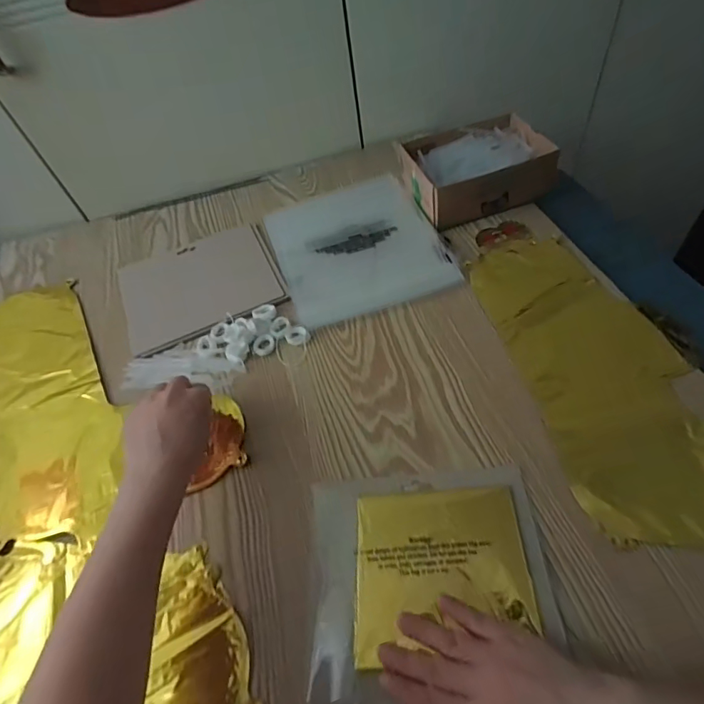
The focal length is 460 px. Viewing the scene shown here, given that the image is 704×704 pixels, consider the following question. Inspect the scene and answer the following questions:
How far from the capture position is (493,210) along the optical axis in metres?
0.624

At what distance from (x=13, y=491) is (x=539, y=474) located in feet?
1.683

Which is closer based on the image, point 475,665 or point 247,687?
point 475,665

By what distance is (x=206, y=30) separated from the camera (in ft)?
1.942

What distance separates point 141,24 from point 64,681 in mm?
667

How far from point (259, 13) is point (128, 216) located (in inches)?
14.31

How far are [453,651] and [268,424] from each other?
0.263 m

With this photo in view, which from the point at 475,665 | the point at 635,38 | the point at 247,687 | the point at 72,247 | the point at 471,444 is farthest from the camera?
the point at 635,38

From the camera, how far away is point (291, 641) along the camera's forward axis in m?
0.376

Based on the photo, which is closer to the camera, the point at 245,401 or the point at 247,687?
the point at 247,687

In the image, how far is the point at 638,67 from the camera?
0.986m

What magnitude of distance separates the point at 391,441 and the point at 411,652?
17.6 cm

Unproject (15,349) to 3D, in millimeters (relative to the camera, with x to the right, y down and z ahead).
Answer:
(-420, -5, 593)

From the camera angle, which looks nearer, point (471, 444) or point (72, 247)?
point (471, 444)

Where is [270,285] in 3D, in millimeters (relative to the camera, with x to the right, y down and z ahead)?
(-106, -88, 605)

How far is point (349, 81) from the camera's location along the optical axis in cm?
70.4

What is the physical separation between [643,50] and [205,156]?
977 millimetres

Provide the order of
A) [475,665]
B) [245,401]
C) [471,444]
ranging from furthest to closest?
1. [245,401]
2. [471,444]
3. [475,665]

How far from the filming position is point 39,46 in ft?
1.810

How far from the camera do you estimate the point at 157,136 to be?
0.644 metres

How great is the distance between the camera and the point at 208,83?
0.634 metres

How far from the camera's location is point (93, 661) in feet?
0.948

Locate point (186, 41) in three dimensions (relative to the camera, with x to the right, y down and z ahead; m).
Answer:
(-0.216, -0.407, 0.591)
